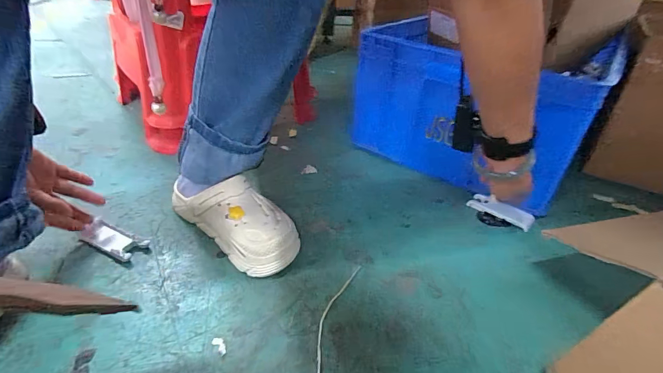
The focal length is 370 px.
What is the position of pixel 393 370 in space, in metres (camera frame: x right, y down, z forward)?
(0.066, 0.197, 0.395)

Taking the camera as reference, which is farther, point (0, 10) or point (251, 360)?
point (251, 360)

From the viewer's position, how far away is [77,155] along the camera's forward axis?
2.341 feet

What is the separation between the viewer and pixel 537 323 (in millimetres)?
457

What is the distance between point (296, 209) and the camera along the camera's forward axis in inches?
24.35

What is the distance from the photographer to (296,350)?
40.4 cm

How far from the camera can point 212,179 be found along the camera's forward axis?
0.490 meters

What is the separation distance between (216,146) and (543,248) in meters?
0.514

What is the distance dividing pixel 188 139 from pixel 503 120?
1.269ft

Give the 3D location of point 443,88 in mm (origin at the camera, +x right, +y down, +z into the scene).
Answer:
(194, -171, 637)

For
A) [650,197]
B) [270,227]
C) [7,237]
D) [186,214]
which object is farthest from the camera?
[650,197]

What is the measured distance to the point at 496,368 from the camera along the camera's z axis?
0.403 metres

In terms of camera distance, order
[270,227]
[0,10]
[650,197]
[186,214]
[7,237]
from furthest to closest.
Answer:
[650,197], [186,214], [270,227], [7,237], [0,10]

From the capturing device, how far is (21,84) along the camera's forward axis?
0.323 m

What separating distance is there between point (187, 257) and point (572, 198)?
0.724m

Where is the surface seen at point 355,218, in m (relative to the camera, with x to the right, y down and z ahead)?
(0.041, 0.054, 0.625)

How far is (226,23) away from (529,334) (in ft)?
1.649

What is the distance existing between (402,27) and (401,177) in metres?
0.356

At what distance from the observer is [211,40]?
412 mm

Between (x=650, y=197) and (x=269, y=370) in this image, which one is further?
(x=650, y=197)

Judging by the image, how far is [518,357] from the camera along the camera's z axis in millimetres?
414

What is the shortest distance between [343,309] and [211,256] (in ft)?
0.651

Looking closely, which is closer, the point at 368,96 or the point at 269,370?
the point at 269,370
